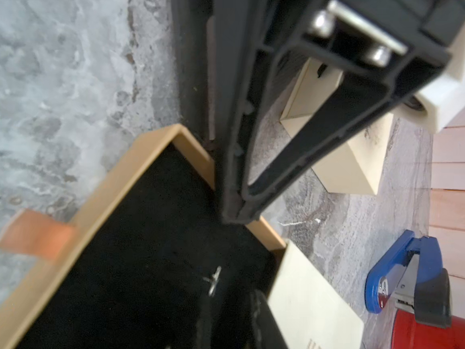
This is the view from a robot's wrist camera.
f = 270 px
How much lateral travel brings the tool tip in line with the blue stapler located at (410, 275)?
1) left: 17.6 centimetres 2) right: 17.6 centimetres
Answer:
2
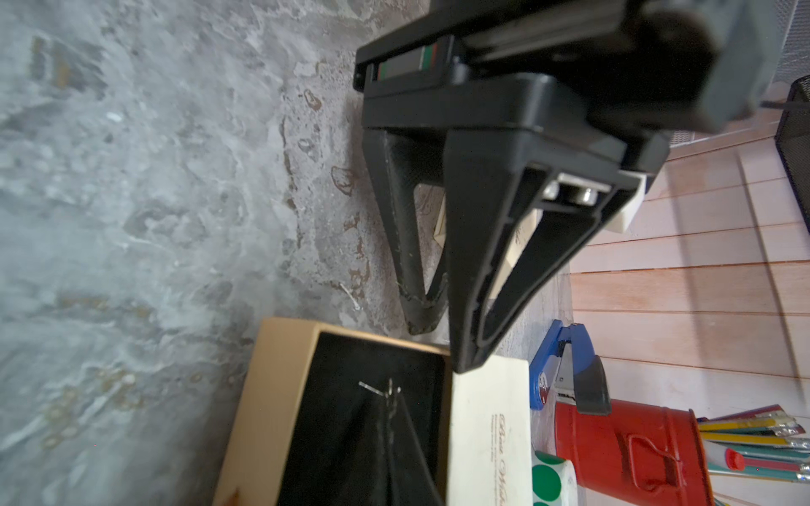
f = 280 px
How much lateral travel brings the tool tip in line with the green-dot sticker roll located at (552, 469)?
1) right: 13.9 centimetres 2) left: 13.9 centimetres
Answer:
1
